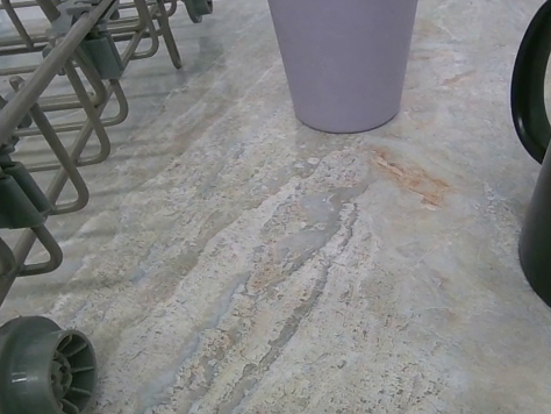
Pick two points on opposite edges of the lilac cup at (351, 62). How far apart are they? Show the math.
Physical span: about 6.3 cm
Opposite edges: (283, 62), (407, 62)
Apparent span = 407 - 283 = 124 px
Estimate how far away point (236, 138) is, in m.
0.249
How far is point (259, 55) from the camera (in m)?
0.326
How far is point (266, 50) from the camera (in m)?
0.330
